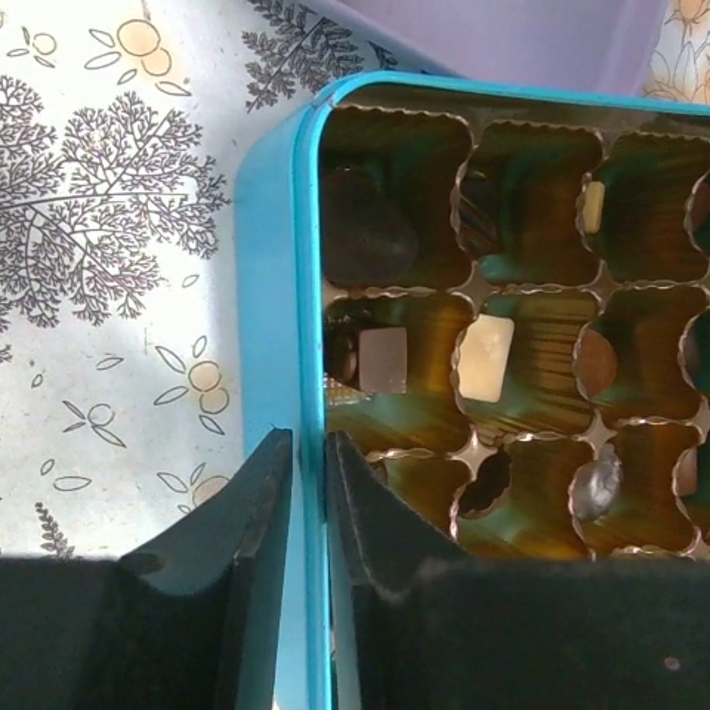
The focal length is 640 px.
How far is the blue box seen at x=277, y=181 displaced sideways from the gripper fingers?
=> Just about 0.7 cm to the left.
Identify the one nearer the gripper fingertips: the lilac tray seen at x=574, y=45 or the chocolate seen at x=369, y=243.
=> I'd say the chocolate.
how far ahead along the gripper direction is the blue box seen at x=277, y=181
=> 4.1 cm in the pointing direction.
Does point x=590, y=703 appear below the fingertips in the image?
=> Yes.
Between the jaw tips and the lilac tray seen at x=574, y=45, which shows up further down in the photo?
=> In the photo, the jaw tips appear further down.
